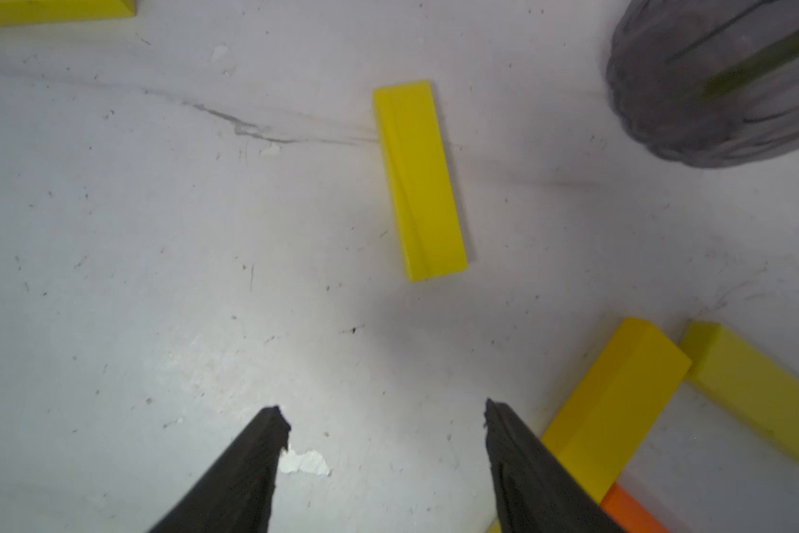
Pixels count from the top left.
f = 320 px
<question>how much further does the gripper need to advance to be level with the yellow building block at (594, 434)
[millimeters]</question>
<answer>It's 36 millimeters.</answer>
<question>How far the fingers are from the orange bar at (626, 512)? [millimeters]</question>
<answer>roughly 144 millimeters</answer>
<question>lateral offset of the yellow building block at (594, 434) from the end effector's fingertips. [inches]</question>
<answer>For the yellow building block at (594, 434): 3.9 inches to the right.</answer>
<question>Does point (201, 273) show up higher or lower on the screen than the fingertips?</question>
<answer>Point (201, 273) is higher in the photo.</answer>
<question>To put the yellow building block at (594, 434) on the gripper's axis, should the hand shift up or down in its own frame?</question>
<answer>In the gripper frame, pointing straight at the yellow building block at (594, 434) requires the gripper to move down.</answer>
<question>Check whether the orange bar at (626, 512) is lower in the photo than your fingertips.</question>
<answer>Yes.</answer>
